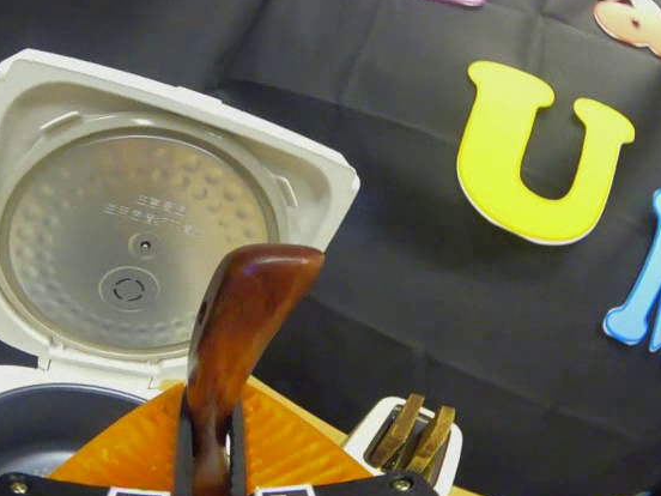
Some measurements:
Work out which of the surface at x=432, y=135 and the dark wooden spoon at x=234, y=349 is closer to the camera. the dark wooden spoon at x=234, y=349
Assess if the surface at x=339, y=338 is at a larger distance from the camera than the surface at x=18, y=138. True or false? true
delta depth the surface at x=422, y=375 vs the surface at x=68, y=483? about 0.631m
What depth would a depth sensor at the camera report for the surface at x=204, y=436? about 0.104m
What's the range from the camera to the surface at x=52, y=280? about 0.198m
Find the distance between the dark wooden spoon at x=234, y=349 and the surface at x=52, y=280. about 0.180m
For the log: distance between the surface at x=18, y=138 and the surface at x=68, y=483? about 0.189m
